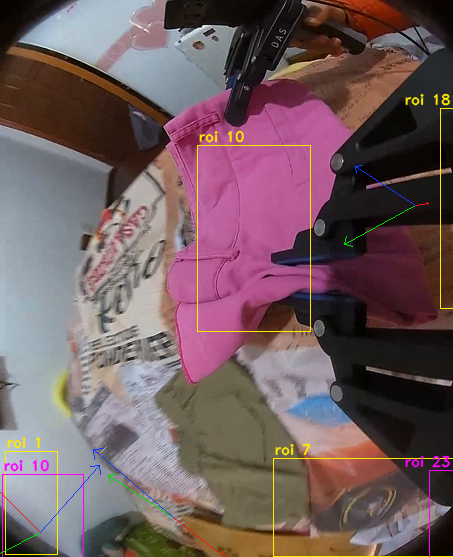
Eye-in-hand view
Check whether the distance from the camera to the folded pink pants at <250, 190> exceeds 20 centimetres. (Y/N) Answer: N
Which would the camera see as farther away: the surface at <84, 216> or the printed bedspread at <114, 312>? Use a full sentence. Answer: As for the surface at <84, 216> and the printed bedspread at <114, 312>, the farther away is the surface at <84, 216>.
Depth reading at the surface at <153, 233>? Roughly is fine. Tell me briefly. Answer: The surface at <153, 233> is at a depth of 35 centimetres.
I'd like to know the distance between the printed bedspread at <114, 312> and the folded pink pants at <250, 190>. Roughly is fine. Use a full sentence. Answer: Measured point to point, the printed bedspread at <114, 312> and the folded pink pants at <250, 190> are 39 centimetres apart.
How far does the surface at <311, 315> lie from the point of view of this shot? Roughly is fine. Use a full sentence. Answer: The surface at <311, 315> has a depth from the camera of 9 centimetres.
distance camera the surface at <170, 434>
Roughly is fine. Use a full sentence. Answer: The estimated depth of the surface at <170, 434> from the camera is 33 centimetres.
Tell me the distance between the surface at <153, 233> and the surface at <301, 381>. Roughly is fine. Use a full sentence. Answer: In the real scene, the surface at <153, 233> and the surface at <301, 381> are separated by 31 centimetres, point to point.
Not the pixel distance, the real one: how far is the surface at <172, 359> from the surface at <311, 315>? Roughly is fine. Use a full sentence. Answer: The surface at <311, 315> lies at a distance from the surface at <172, 359> of about 26 centimetres.
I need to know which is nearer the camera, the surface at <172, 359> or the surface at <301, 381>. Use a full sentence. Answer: For the surface at <172, 359> versus the surface at <301, 381>, closer to the camera is the surface at <301, 381>.
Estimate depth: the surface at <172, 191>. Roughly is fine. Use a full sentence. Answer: In camera coordinates, the surface at <172, 191> has a depth of 33 centimetres.
